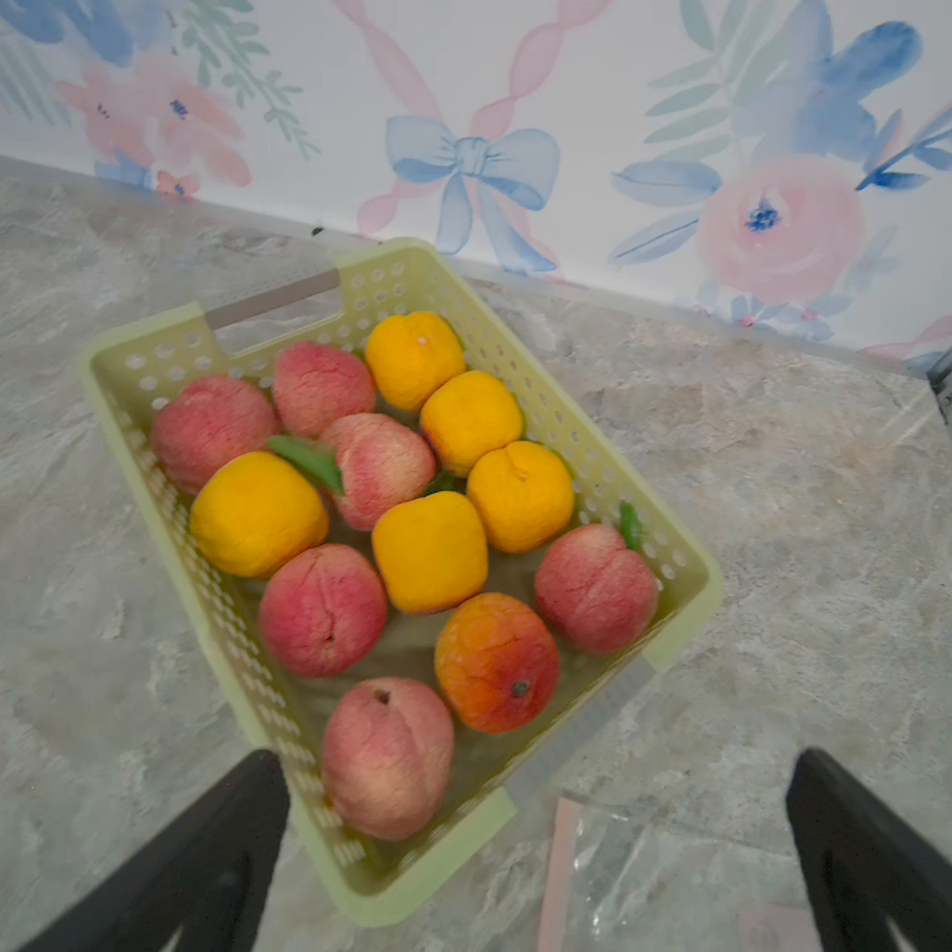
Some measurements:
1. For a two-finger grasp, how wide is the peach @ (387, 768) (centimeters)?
5.7
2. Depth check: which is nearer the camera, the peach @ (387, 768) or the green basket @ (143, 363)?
peach
